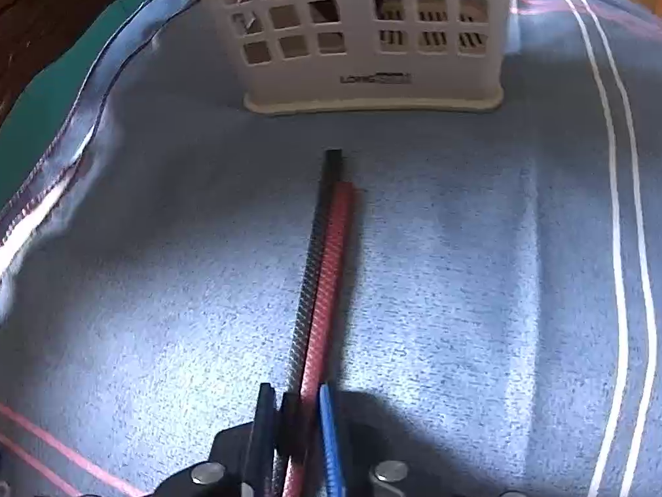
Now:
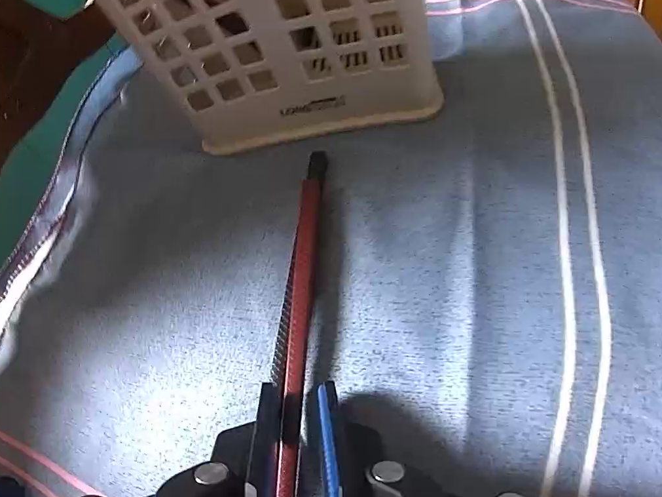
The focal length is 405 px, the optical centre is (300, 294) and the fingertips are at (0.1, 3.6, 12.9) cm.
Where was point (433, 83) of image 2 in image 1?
[497, 78]
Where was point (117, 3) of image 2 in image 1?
out of view
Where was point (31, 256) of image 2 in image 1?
[37, 201]
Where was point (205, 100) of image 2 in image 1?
[263, 53]
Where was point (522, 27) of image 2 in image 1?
[580, 41]
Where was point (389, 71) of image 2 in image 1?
[464, 57]
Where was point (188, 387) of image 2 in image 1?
[226, 361]
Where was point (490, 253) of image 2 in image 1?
[551, 253]
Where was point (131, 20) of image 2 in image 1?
out of view
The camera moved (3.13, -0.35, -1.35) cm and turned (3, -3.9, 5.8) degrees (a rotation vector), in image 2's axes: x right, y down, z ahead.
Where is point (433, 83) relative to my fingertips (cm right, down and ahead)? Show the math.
Same point in image 1: (497, 78)
Lens distortion: too large to triangulate
Estimated depth ≈ 17.1 cm
Right of the camera ≈ 6.5 cm
Down from the camera ≈ -10.3 cm
Offset = (right, down, depth) - fingertips = (6.5, -10.3, 17.1) - (0.1, 3.6, 12.9) = (6.4, -13.9, 4.2) cm
If I closed now, would that point be between the fingertips? no
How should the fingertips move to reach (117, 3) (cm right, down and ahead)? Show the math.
Same point in image 1: out of view, so can't triangulate
Estimated depth ≈ 12.9 cm
Right of the camera ≈ -8.0 cm
Down from the camera ≈ -12.7 cm
Offset = (right, down, depth) - fingertips = (-8.0, -12.7, 12.9) - (0.1, 3.6, 12.9) = (-8.1, -16.3, 0.0) cm
If I closed now, would that point be between the fingertips? no
